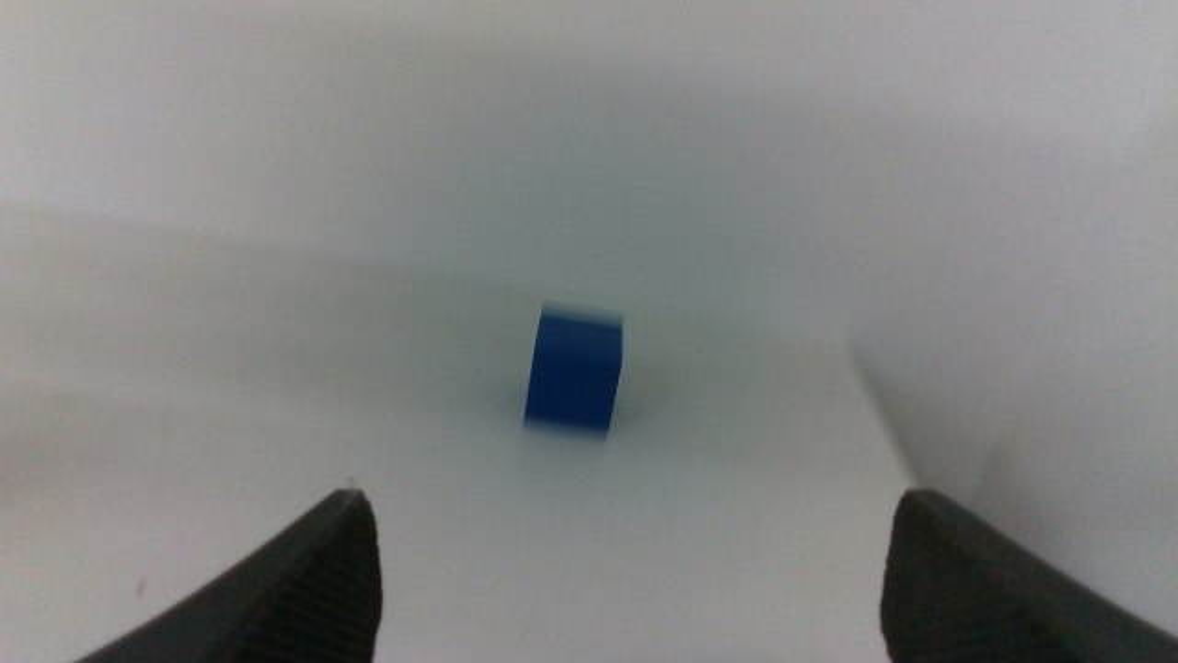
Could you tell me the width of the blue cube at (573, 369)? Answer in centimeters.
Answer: ~5.0 centimeters
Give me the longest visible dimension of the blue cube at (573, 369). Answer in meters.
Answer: ~0.071 meters
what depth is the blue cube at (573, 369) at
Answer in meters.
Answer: ~0.470 meters
